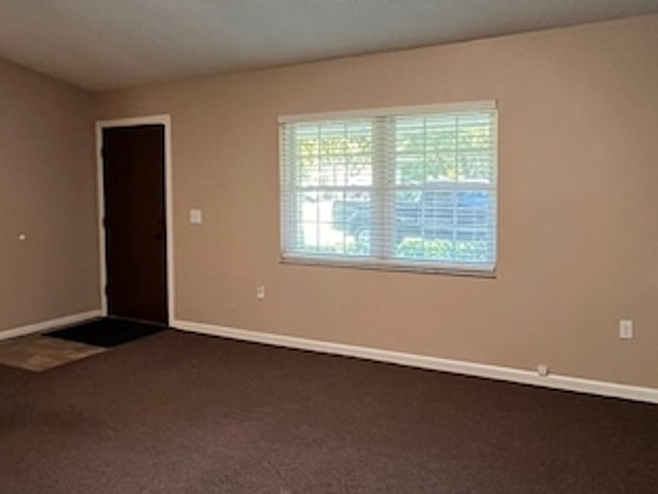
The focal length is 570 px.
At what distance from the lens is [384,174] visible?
431cm

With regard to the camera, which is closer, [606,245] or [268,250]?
[606,245]

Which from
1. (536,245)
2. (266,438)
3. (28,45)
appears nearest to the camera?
(266,438)

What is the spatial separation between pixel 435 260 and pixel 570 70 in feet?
5.06

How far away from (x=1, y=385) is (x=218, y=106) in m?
2.75

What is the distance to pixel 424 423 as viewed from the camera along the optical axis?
3.28 m

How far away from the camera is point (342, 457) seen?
288 cm

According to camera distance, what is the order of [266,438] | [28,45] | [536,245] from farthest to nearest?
[28,45], [536,245], [266,438]

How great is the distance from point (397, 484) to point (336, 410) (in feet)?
2.91

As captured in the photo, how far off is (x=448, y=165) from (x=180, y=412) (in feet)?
7.94

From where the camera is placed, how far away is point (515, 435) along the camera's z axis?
123 inches

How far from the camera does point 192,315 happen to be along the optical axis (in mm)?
5388

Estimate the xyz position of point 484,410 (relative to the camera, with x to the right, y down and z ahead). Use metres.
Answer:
(0.92, 0.97, 3.46)

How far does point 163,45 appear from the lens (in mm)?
4210

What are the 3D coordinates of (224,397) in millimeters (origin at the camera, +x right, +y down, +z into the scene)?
(-668, 956, 3670)

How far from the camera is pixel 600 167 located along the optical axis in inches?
141

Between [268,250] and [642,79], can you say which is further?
[268,250]

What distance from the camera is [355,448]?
2.97 metres

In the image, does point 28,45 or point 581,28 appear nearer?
point 581,28

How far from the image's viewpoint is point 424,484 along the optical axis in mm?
2622

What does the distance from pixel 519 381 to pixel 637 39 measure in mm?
2285

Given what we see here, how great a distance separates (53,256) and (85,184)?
0.80 metres

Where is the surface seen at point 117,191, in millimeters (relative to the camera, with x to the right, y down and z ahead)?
(-2153, -574, 5734)
